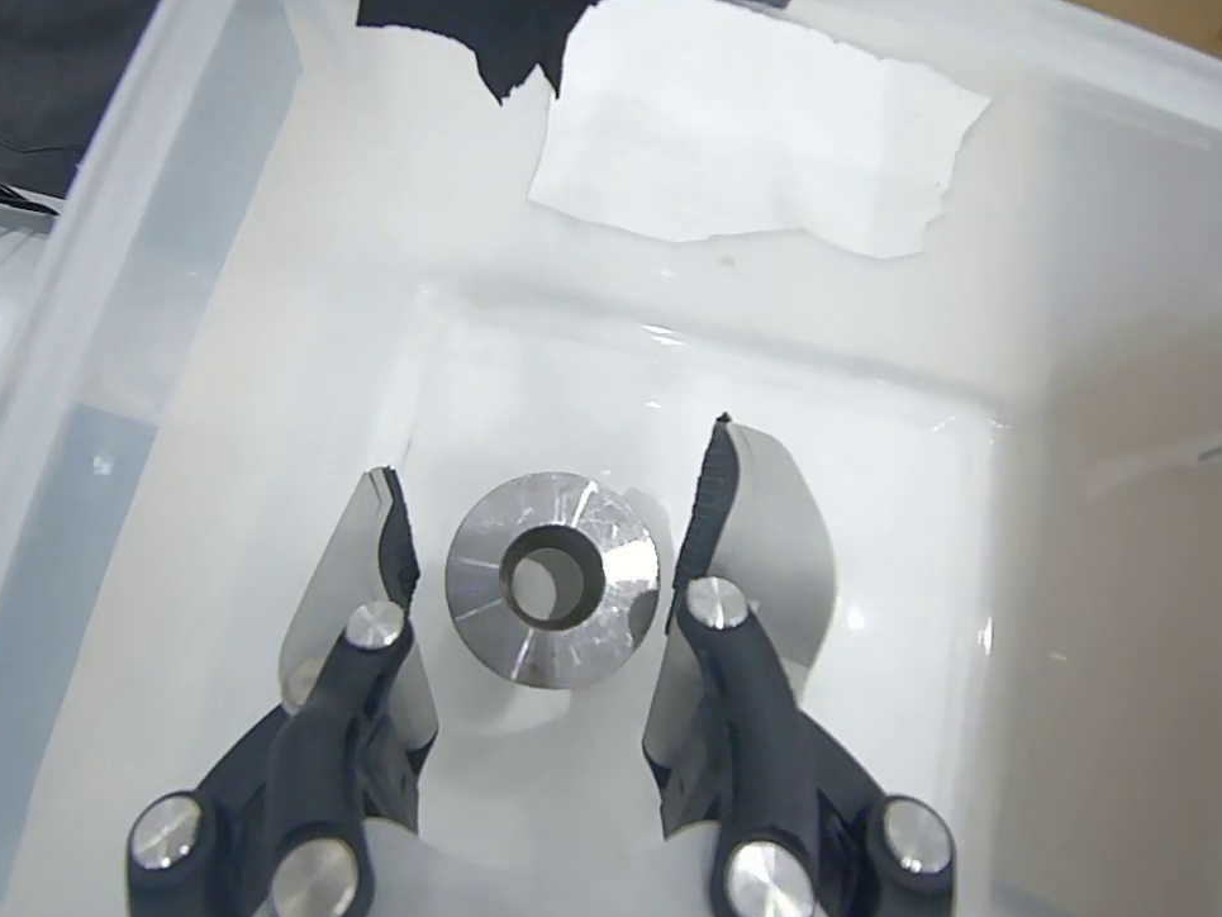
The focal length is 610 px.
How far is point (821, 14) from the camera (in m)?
0.081
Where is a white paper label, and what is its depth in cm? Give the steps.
Pixel: (755, 142)
Edge pixels: (561, 88), (949, 180)
Size in the image = sqrt((949 - 561)**2 + (180 - 88)**2) = 399 px
Actual size ~ 7.0 cm
Distance from the camera = focal length * actual size / size in the image = 610 * 7.0 / 399 = 10.7 cm
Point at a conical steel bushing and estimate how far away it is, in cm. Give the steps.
Pixel: (552, 640)
Edge pixels: (532, 687), (571, 474)
Size in the image = sqrt((571 - 532)**2 + (687 - 474)**2) = 217 px
Actual size ~ 3.8 cm
Distance from the camera = focal length * actual size / size in the image = 610 * 3.8 / 217 = 10.7 cm
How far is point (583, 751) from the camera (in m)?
0.148
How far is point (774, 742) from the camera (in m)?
0.071
